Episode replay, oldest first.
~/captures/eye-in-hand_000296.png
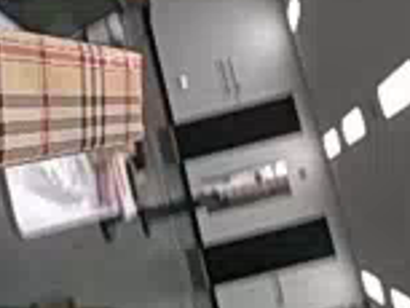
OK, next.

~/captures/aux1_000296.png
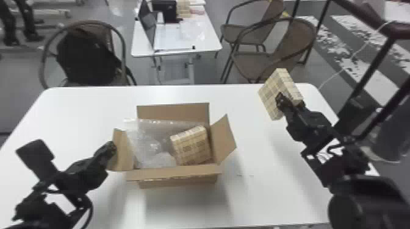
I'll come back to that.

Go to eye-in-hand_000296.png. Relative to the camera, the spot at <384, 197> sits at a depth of 6.88 m.
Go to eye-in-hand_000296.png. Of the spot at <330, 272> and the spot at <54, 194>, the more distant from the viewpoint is the spot at <330, 272>.
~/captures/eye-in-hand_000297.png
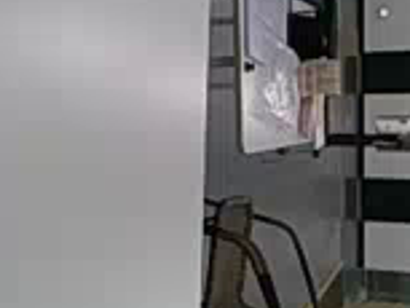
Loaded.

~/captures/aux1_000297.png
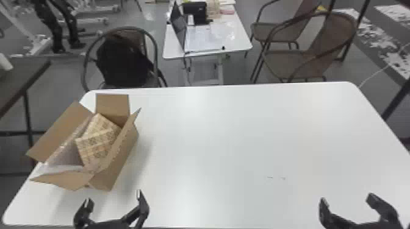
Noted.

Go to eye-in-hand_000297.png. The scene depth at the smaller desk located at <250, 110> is 1.30 m.
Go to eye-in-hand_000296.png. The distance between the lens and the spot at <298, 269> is 10.05 m.
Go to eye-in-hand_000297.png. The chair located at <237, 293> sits 2.14 m from the camera.
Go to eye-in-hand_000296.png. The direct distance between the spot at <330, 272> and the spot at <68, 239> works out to 7.02 m.
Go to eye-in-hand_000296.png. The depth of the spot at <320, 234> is 9.97 m.
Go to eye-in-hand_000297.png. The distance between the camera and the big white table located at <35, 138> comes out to 0.42 m.
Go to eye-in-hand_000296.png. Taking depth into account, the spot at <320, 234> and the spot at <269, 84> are 2.70 m apart.
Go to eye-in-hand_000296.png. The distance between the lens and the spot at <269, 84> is 9.47 m.
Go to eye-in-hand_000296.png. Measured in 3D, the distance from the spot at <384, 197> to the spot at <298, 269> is 3.52 m.
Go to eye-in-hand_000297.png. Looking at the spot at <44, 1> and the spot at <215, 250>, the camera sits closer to the spot at <44, 1>.
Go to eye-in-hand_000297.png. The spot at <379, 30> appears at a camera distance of 9.29 m.
